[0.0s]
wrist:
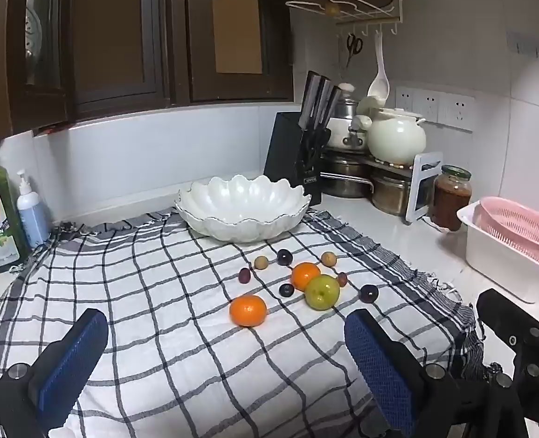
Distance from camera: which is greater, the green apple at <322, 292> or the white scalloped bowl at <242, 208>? the white scalloped bowl
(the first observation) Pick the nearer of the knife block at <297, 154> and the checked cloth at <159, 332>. the checked cloth
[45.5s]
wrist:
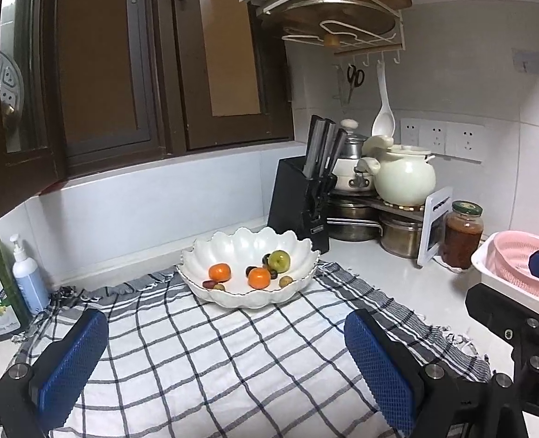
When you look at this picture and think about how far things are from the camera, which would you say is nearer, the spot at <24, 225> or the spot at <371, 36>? the spot at <24, 225>
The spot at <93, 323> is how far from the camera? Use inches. around 3.5 in
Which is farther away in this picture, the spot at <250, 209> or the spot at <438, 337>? the spot at <250, 209>
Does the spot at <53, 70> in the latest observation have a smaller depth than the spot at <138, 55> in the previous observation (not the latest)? yes
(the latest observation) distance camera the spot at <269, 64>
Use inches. around 30.9 in
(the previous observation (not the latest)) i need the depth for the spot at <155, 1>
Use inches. around 23.9 in
